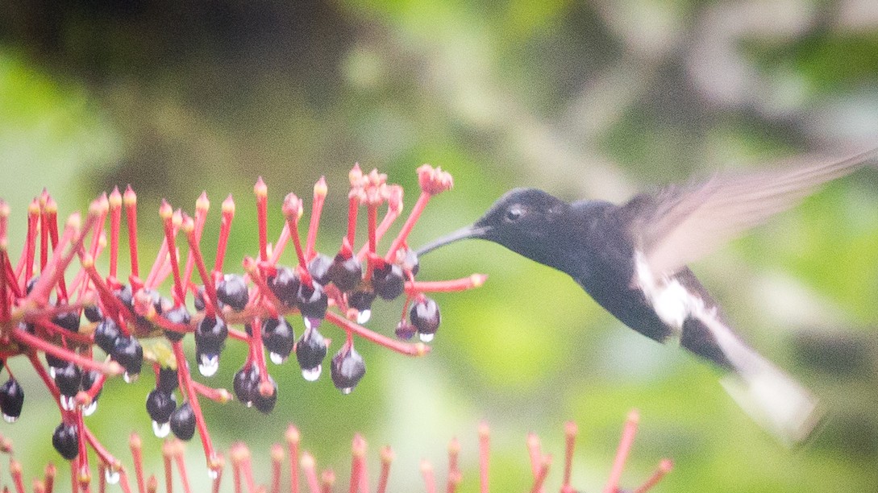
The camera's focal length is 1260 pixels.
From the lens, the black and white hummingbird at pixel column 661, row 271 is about 35.0 centimetres away.
